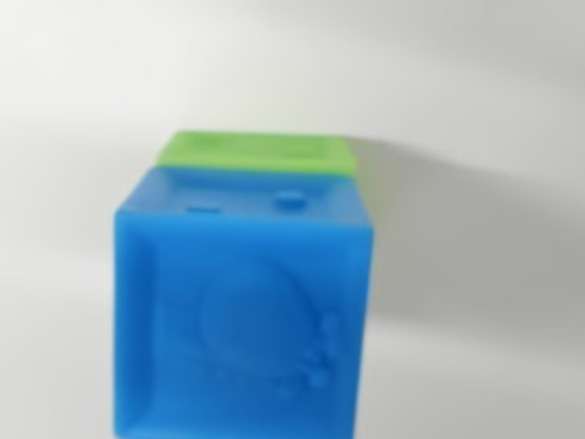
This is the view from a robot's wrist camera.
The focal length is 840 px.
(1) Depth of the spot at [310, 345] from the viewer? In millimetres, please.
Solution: About 177 mm
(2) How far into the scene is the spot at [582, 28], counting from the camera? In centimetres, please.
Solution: About 26.8 cm
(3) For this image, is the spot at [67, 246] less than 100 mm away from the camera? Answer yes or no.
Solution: No
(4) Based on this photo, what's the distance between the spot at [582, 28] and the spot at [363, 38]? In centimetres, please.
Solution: About 6.7 cm
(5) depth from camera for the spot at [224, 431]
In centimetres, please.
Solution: About 18.1 cm
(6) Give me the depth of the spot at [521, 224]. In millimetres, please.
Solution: About 282 mm
